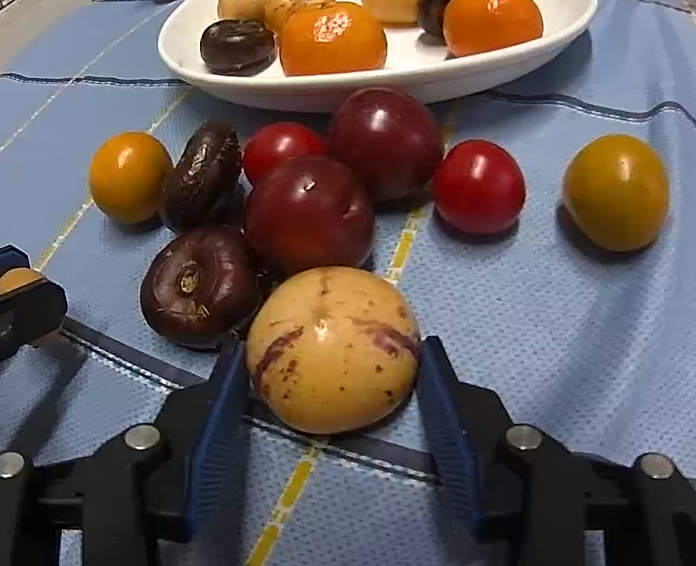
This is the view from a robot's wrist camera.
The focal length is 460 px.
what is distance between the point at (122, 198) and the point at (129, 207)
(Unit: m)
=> 0.005 meters
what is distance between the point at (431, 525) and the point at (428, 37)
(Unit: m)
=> 0.228 meters
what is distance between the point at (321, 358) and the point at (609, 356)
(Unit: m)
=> 0.085 meters
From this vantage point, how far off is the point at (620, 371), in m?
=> 0.116 meters
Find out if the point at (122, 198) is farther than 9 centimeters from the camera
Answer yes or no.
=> yes
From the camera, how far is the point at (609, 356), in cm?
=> 12.0 centimeters
